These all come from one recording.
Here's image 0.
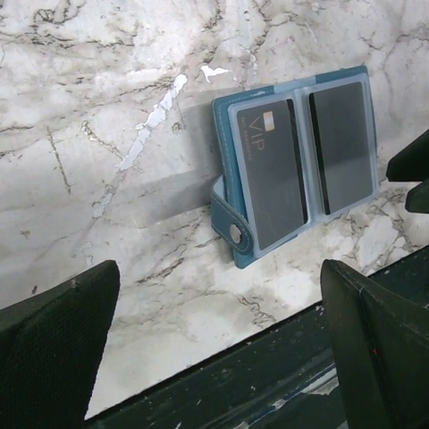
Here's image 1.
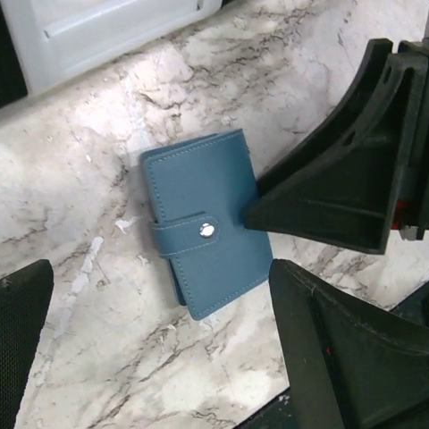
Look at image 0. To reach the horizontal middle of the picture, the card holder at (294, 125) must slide left.
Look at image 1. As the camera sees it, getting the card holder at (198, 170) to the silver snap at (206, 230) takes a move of 0.4 cm right, 3.6 cm down and 0.2 cm forward.
